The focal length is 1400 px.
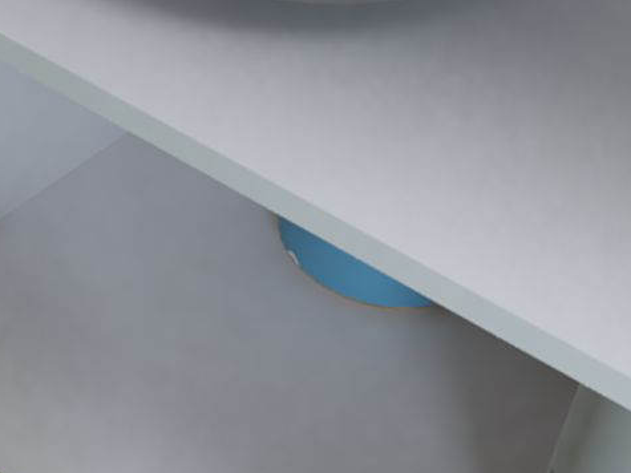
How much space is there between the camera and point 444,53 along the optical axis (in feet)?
1.13

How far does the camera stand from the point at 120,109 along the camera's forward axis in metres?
0.32

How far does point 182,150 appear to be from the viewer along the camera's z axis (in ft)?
1.02

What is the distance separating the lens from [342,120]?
32.0cm

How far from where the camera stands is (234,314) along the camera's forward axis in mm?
511

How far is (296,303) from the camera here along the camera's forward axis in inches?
20.46

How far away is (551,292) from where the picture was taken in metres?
0.28

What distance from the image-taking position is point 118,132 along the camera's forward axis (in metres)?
0.58
